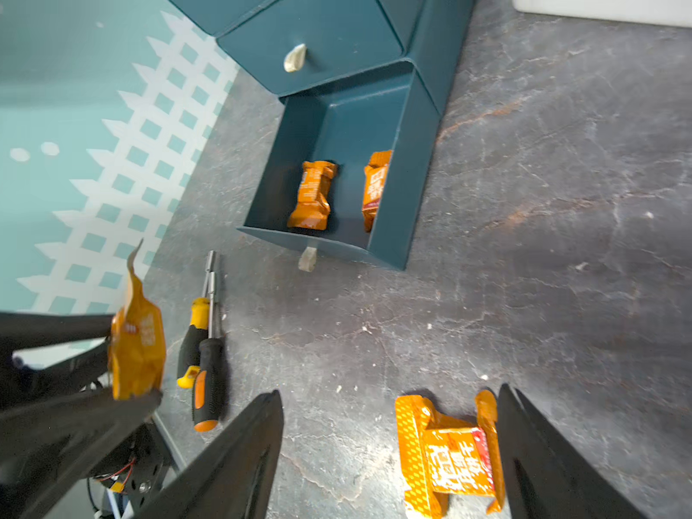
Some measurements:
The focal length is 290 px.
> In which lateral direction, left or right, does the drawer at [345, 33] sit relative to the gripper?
It's left for the drawer at [345, 33].
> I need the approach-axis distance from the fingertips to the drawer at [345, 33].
22.2 cm along the approach axis.
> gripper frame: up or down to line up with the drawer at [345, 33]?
It's up in the gripper's frame.
